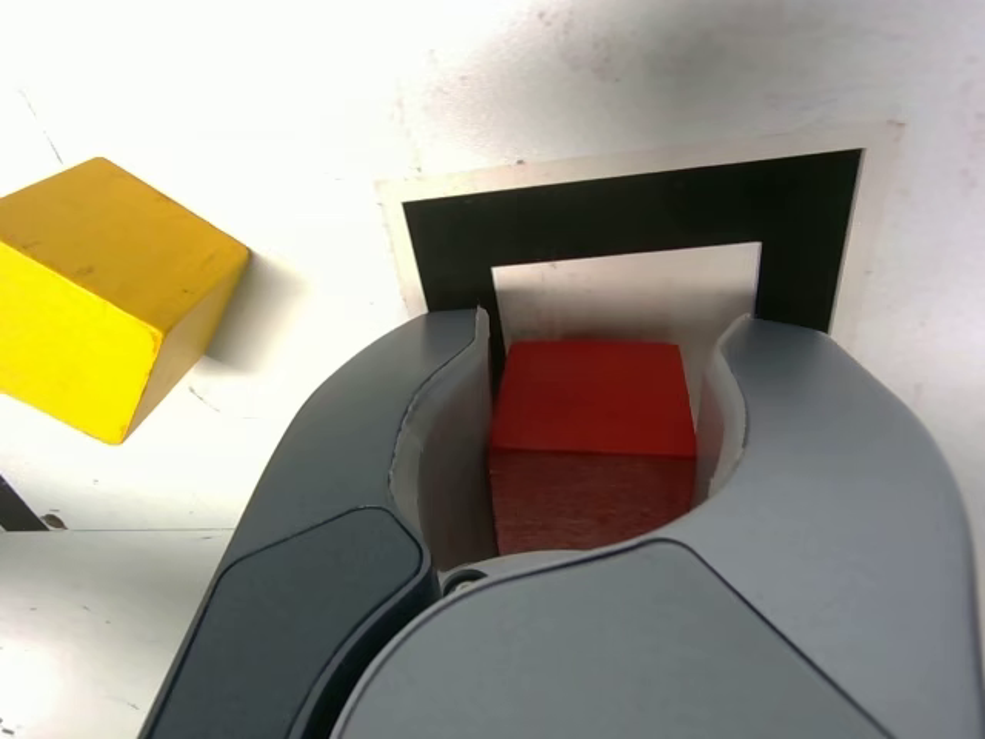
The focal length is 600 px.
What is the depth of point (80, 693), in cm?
31.1
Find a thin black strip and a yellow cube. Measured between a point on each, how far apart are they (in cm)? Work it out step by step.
Thin black strip: at (788, 203), depth ≈ 12.9 cm
Yellow cube: at (117, 280), depth ≈ 11.9 cm
Difference across the image ≈ 14.0 cm
Depth difference = 12.9 − 11.9 = 1.0 cm
Straight-line distance = √(difference across the image² + depth difference²) = √(14.0² + 1.0²) = 14.0 cm
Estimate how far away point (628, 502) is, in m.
0.12
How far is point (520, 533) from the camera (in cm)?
13.0
